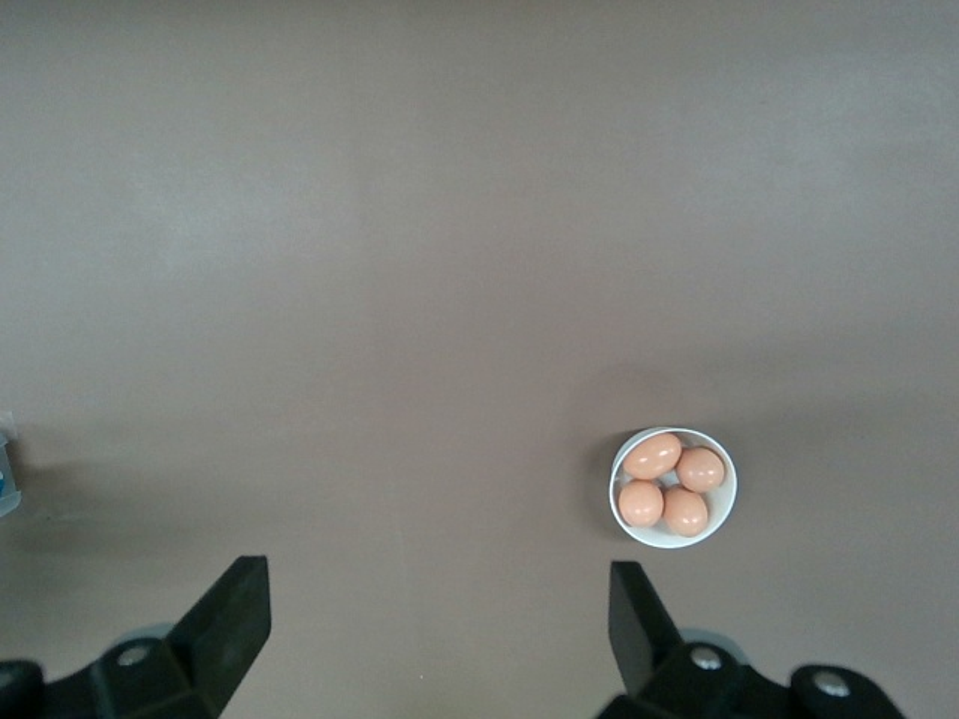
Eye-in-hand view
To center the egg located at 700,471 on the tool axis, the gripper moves 21.6 centimeters right and 8.5 centimeters down.
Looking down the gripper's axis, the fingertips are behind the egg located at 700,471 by 36.4 centimeters.
